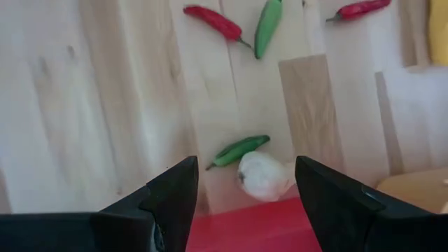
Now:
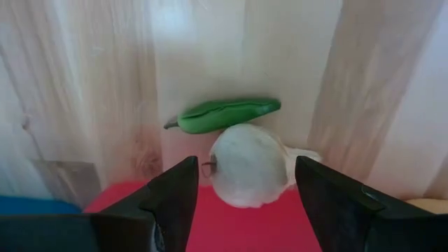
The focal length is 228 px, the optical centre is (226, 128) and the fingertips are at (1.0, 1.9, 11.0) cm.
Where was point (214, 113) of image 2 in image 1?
[234, 149]
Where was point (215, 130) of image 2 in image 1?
[237, 159]
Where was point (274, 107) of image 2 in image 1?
[266, 139]
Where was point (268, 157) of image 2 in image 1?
[271, 171]
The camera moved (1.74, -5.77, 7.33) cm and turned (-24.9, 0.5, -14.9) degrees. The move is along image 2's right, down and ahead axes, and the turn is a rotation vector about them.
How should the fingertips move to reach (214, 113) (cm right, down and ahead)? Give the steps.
Match in image 1: (234, 149)
Lens distortion: small
Without the rotation = (234, 149) rotated by (24.9, -0.5, 14.9) degrees = (240, 49)
Parallax in y = 49 − 113 = -64 px
Pixels from centre = 49 − 128 = -79 px
Depth = (focal length × move down − pixels from centre × move ahead) / parallax = (228 × (-5.77) − (-79) × 7.33) / (-64) = (-1315.56 − (-579.07)) / (-64) = -736.49 / (-64) = 11.5 cm
Right of the camera = (x − centre x) × depth / focal length = (214 − 226) × 11.5 / 228 = -0.6 cm
Down from the camera = (y − centre y) × depth / focal length = (113 − 128) × 11.5 / 228 = -0.8 cm
From the fingertips = (right, down, depth) − fingertips = (-0.6, -0.8, 11.5) − (1.0, 1.9, 11.0) = (-1.6, -2.7, 0.5) cm
Between the fingers? no
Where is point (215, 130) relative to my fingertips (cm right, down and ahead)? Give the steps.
Match in image 1: (237, 159)
Lens distortion: small
Without the rotation = (237, 159) rotated by (24.9, -0.5, 14.9) degrees = (240, 60)
Parallax in y = 60 − 130 = -70 px
Pixels from centre = 60 − 128 = -68 px
Depth = (focal length × move down − pixels from centre × move ahead) / parallax = (228 × (-5.77) − (-68) × 7.33) / (-70) = (-1315.56 − (-498.44)) / (-70) = -817.12 / (-70) = 11.7 cm
Right of the camera = (x − centre x) × depth / focal length = (215 − 226) × 11.7 / 228 = -0.6 cm
Down from the camera = (y − centre y) × depth / focal length = (130 − 128) × 11.7 / 228 = 0.1 cm
From the fingertips = (right, down, depth) − fingertips = (-0.6, 0.1, 11.7) − (1.0, 1.9, 11.0) = (-1.6, -1.8, 0.7) cm
Between the fingers? maybe
